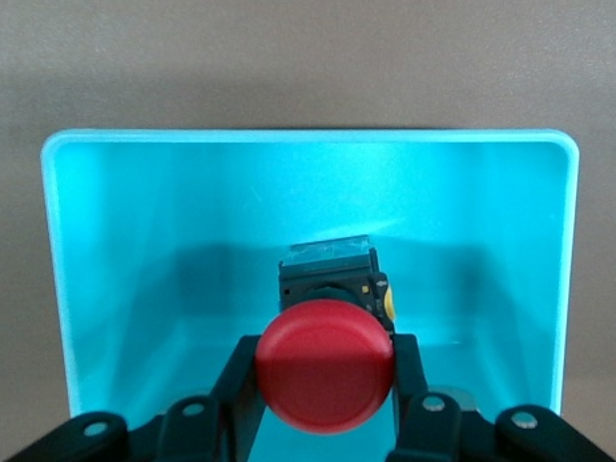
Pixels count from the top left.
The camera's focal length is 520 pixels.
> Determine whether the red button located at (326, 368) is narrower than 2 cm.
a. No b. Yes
a
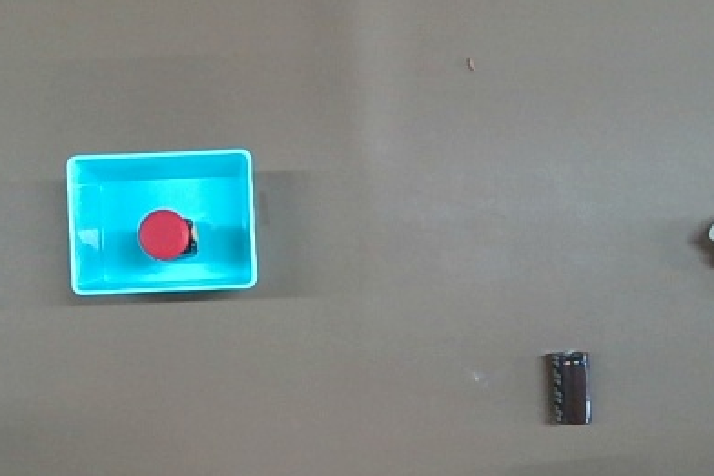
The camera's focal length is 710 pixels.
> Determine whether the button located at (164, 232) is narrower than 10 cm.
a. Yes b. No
a
